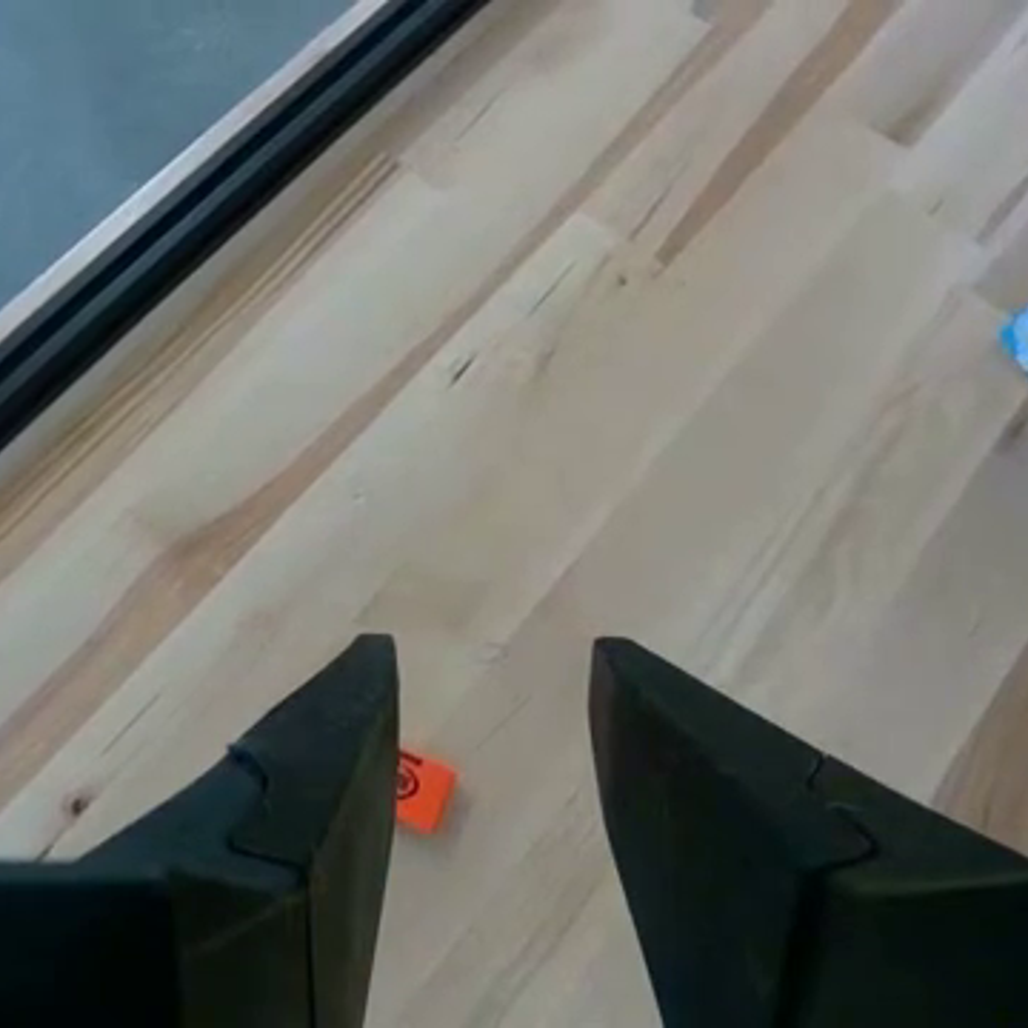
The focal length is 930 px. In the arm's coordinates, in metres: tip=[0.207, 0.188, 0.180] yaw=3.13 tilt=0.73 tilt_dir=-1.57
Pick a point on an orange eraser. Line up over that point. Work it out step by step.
Orange eraser: pixel (424, 775)
Going straight down, the gripper lands at: (470, 816)
Error right in the picture ≈ -0.014 m
Error up in the picture ≈ 0.012 m
Picture right, in the arm's axes = (cos(yaw), sin(yaw)) = (cos(3.13), sin(3.13)) = (-1.000, 0.012)
Picture up, in the arm's axes = (-sin(yaw), cos(yaw)) = (-0.012, -1.000)
Move = error right × picture right + error up × picture up = -0.014 × (-1.000, 0.012) + 0.012 × (-0.012, -1.000) = (0.014, -0.012) m
Goal = tip + move = (0.207, 0.188) + (0.014, -0.012) = (0.221, 0.176) m
Distance to move = √(0.014² + (-0.012)²) = 0.018 m
Lined up before moving (within 0.02 m)? 0.018 < 0.02, so yes
